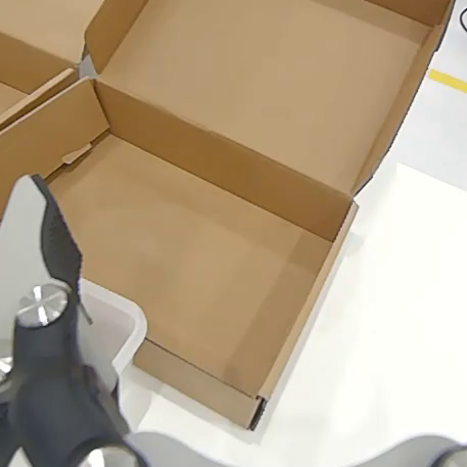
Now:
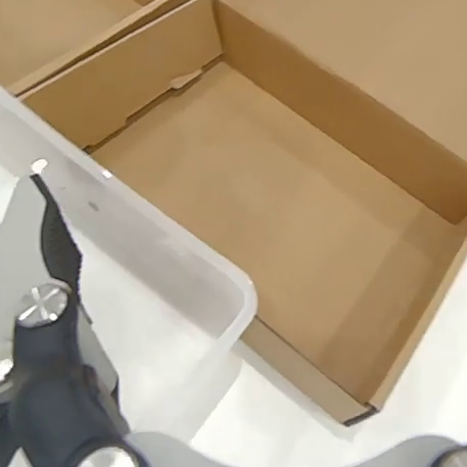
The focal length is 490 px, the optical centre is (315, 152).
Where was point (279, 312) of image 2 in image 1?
[181, 339]
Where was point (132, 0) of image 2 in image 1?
[17, 91]
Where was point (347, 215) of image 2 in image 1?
[236, 249]
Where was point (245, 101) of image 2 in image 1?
[134, 166]
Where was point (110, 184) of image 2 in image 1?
hidden
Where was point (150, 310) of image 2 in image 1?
hidden
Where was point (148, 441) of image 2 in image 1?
on the gripper
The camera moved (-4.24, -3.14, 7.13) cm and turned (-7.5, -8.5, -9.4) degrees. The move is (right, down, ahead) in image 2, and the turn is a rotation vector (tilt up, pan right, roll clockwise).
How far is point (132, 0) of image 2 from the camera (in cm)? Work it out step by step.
Match in image 1: (17, 91)
Lens distortion: too large to triangulate
Depth by eye ≈ 52.1 cm
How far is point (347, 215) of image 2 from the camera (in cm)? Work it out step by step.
Match in image 1: (236, 249)
Lens distortion: small
With the camera's turn undone = (236, 249) rotated by (7.5, 8.5, 9.4) degrees = (301, 175)
Parallax in x = 301 - 347 = -46 px
Pixels from centre = 301 - 315 = -14 px
Depth = (focal length · move right - pixels from centre · move ahead) / parallax = (490 · (-4.24) - (-14) · 7.13) / (-46) = (-2077.6 - (-99.82)) / (-46) = -1977.78 / (-46) = 43.0 cm
